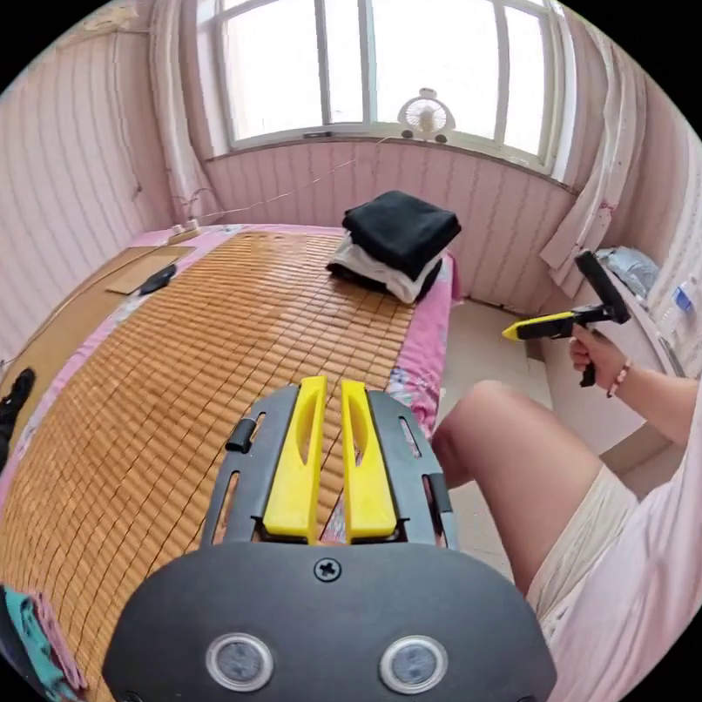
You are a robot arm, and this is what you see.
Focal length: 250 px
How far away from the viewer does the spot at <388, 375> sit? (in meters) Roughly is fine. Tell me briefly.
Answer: Approximately 0.46 metres.
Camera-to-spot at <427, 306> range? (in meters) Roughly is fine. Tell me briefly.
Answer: I'd say 0.62 metres.
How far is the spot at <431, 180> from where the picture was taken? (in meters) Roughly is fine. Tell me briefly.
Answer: 1.19 metres from the camera.
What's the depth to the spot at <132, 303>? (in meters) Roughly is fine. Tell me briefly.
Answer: About 0.70 metres.
